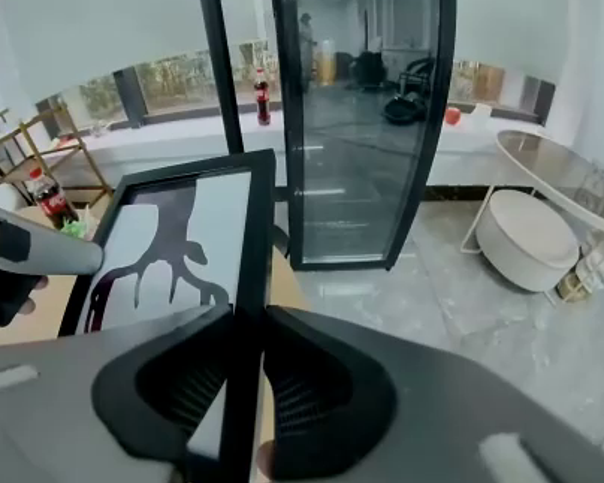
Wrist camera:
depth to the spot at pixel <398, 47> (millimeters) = 334
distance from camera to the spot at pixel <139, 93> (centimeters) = 86
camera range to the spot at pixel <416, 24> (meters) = 0.30
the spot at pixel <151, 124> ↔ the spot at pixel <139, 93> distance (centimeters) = 20
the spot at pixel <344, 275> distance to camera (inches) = 32
